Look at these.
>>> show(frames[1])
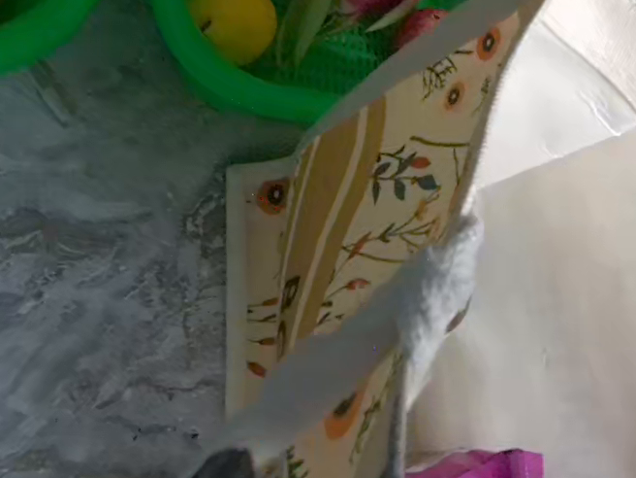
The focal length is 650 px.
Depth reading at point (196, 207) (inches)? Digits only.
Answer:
16.2
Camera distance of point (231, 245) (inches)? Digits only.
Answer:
16.4
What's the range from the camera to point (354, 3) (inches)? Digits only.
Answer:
16.8
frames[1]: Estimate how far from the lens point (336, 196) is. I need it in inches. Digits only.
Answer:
10.6
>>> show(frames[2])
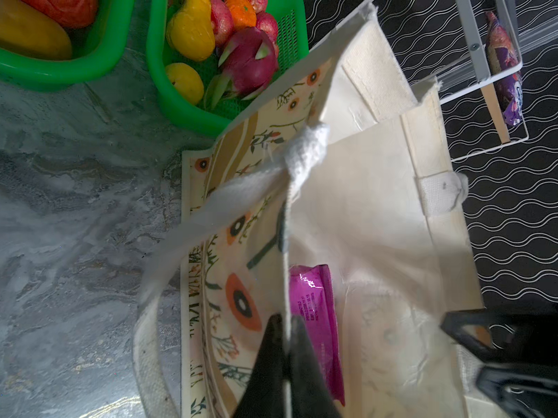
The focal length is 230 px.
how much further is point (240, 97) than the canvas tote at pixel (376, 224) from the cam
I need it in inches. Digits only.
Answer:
5.1
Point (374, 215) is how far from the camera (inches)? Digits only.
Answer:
9.9
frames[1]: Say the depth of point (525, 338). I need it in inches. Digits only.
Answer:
14.2
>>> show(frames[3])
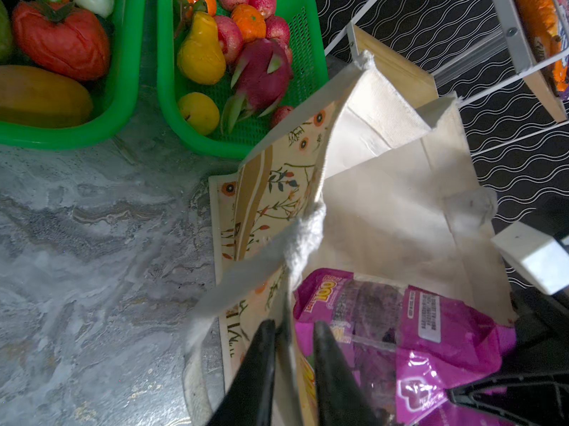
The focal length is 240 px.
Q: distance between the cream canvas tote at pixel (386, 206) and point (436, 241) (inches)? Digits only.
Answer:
2.2
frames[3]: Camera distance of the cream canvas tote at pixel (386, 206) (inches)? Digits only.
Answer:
9.7
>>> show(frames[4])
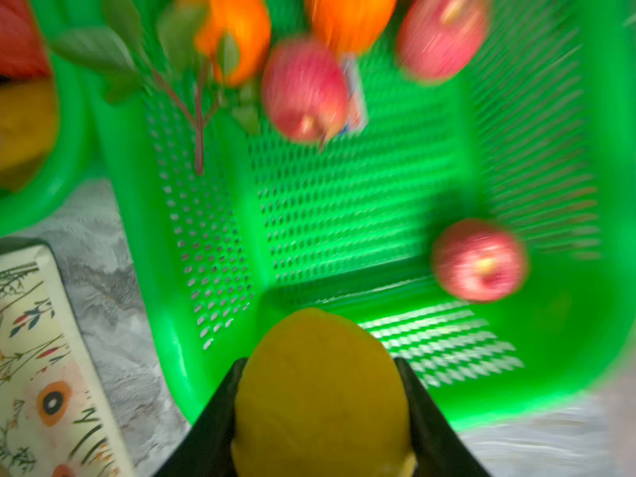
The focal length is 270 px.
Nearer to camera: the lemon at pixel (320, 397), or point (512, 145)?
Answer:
lemon at pixel (320, 397)
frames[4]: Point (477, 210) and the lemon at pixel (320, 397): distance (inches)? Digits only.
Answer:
8.6
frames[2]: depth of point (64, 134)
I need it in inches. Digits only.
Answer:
10.3
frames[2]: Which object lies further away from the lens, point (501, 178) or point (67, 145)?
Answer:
point (501, 178)
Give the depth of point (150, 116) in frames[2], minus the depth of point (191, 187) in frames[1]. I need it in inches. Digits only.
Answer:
-3.5
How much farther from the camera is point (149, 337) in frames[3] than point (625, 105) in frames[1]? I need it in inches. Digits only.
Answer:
3.7
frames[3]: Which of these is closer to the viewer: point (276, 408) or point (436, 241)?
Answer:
point (276, 408)
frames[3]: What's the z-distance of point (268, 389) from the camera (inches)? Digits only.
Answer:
2.7
